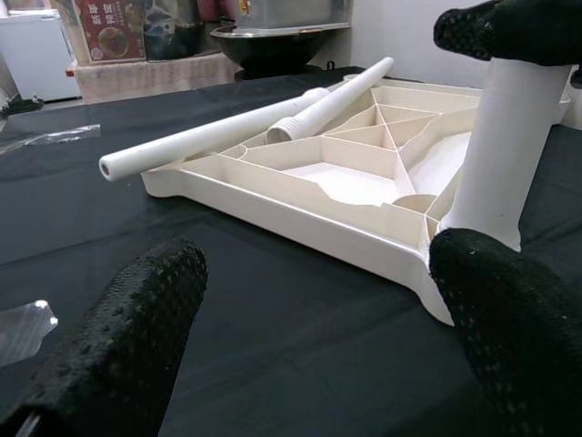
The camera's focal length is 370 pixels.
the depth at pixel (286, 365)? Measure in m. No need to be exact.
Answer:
0.20 m
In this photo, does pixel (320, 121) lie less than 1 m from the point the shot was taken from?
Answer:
yes
